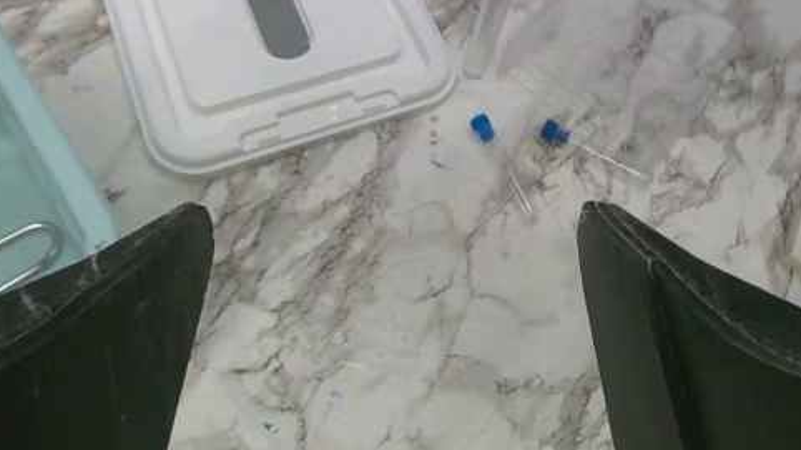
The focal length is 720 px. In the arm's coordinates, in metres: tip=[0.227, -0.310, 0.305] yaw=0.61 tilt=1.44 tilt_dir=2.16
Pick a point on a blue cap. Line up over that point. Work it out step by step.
Blue cap: at (552, 132)
Where the gripper would land: (336, 446)
Offset right in the image ≈ 0.139 m
Offset up in the image ≈ 0.206 m
Image right, in the arm's axes = (cos(yaw), sin(yaw)) = (cos(0.61), sin(0.61)) = (0.820, 0.573)
Image up, in the arm's axes = (-sin(yaw), cos(yaw)) = (-0.573, 0.820)
Move = offset right * image right + offset up * image up = 0.139 * (0.820, 0.573) + 0.206 * (-0.573, 0.820) = (-0.004, 0.249) m
Goal = tip + move = (0.227, -0.310) + (-0.004, 0.249) = (0.223, -0.061) m
Distance to move = sqrt((-0.004)^2 + 0.249^2) = 0.249 m
Lined up to begin with (within 0.02 m)? 0.249 >= 0.02, so no
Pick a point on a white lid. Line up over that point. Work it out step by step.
White lid: at (283, 45)
Where the gripper would land: (336, 446)
Offset right in the image ≈ -0.053 m
Offset up in the image ≈ 0.254 m
Image right, in the arm's axes = (cos(yaw), sin(yaw)) = (cos(0.61), sin(0.61)) = (0.820, 0.573)
Image up, in the arm's axes = (-sin(yaw), cos(yaw)) = (-0.573, 0.820)
Move = offset right * image right + offset up * image up = -0.053 * (0.820, 0.573) + 0.254 * (-0.573, 0.820) = (-0.189, 0.178) m
Goal = tip + move = (0.227, -0.310) + (-0.189, 0.178) = (0.038, -0.132) m
Distance to move = sqrt((-0.189)^2 + 0.178^2) = 0.260 m
Lined up to begin with (within 0.02 m)? 0.260 >= 0.02, so no
